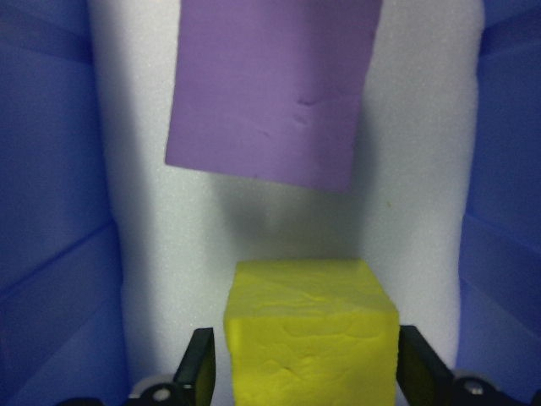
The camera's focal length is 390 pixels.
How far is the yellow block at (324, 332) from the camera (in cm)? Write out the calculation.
True size ≈ 6.1 cm
Edge pixels: (225, 332), (398, 332)
Apparent size = 398 − 225 = 173 px
Depth = focal length × true size ÷ apparent size = 390 × 6.1 ÷ 173 = 13.8 cm
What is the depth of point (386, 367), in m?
0.138
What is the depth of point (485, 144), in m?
0.172
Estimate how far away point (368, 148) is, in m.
0.182
